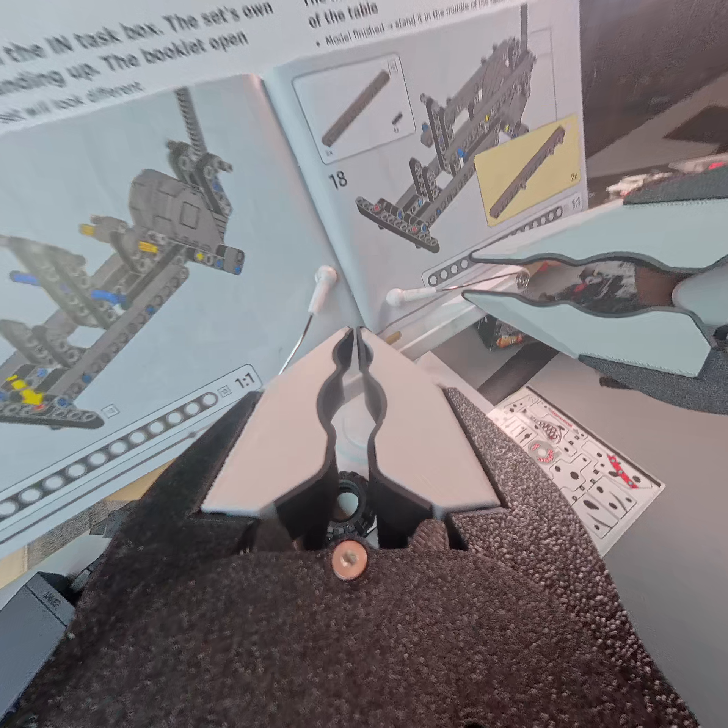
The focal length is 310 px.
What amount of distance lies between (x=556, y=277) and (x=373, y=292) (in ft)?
0.76

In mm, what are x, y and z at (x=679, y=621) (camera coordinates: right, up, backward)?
(209, -171, -203)

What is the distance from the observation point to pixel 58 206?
0.321 ft

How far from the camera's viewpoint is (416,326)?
0.18 m

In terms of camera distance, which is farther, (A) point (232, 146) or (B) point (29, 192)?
(A) point (232, 146)

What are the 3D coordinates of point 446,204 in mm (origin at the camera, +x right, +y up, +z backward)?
(49, 94, -180)

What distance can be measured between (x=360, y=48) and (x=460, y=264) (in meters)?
0.11

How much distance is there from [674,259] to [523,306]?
5.5 cm

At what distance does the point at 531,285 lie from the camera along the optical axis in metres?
0.30

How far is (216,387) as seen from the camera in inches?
5.21

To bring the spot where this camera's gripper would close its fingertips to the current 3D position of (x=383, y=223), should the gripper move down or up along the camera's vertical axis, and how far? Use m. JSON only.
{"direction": "up", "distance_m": 0.060}

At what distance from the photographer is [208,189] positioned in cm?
11.8

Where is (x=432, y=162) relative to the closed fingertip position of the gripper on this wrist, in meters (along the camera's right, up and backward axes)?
(0.038, 0.098, -0.018)

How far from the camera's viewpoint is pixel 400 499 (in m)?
0.07

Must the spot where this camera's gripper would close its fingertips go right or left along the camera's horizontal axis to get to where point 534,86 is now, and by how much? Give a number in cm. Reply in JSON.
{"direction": "right", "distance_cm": 10.2}

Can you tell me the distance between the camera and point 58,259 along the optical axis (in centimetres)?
10.0

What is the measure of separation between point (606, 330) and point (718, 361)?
38 mm

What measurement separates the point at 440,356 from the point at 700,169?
1.004 ft

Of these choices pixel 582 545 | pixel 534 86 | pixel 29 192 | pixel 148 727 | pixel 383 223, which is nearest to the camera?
pixel 148 727

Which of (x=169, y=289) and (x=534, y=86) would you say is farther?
(x=534, y=86)

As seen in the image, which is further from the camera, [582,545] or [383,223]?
[383,223]

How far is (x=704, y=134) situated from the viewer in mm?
609

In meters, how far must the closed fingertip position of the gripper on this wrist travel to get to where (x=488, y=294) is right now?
0.07

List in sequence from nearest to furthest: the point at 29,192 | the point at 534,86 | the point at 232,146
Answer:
the point at 29,192, the point at 232,146, the point at 534,86

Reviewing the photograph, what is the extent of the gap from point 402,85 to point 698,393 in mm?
194

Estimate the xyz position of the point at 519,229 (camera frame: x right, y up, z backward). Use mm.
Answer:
(104, 90, -205)

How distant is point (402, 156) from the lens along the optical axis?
6.31 inches
